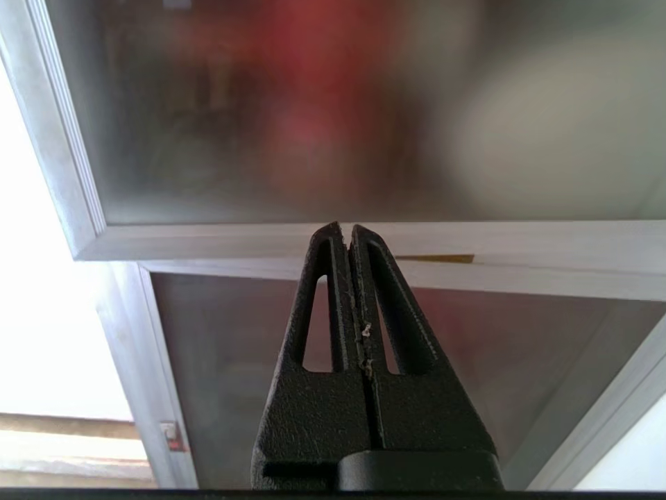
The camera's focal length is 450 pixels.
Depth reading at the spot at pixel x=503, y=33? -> 32 cm
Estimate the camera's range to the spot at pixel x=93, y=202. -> 40 cm
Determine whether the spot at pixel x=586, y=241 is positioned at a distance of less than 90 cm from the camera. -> Yes
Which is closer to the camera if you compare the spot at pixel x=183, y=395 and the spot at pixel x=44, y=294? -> The spot at pixel x=183, y=395
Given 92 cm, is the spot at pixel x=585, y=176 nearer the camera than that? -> Yes
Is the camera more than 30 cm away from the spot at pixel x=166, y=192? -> Yes
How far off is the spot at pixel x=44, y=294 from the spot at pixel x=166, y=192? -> 54 cm
